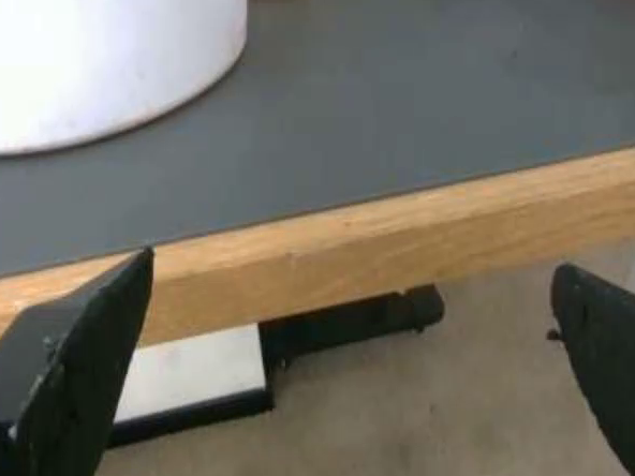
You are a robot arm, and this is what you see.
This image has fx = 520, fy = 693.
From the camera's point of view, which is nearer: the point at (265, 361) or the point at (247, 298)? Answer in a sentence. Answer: Of the point at (265, 361) and the point at (247, 298), the shallower in depth is the point at (247, 298).
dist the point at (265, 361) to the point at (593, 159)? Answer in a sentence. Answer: The real-world distance between the point at (265, 361) and the point at (593, 159) is approximately 39.1 inches.
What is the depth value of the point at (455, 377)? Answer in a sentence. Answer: The estimated depth of the point at (455, 377) from the camera is 45.1 inches.
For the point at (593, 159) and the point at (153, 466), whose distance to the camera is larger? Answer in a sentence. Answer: Out of the point at (593, 159) and the point at (153, 466), the one further from the camera is the point at (153, 466).
